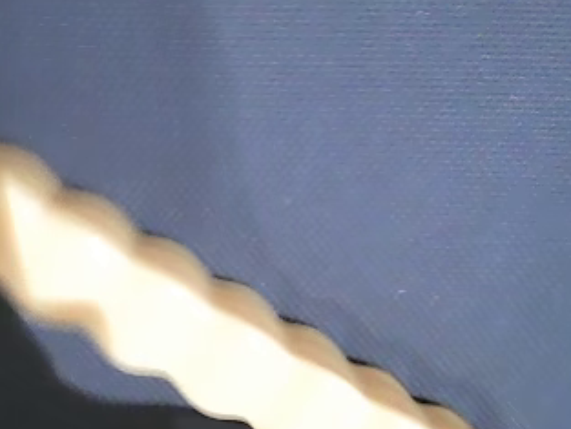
[request] So how far is the surface at (351, 6) from the surface at (453, 322)?
[reply] Approx. 49 millimetres
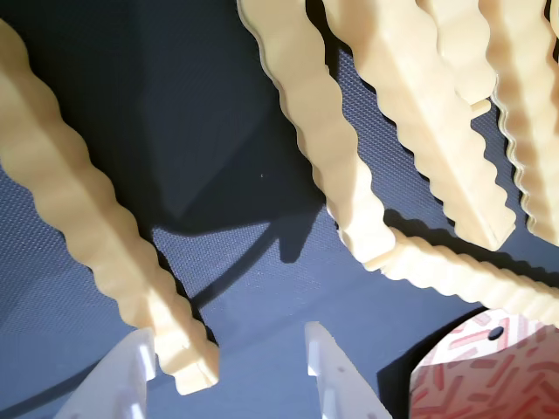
[request] So how far is the surface at (409, 346) from the surface at (344, 113)?
[reply] Approx. 100 millimetres
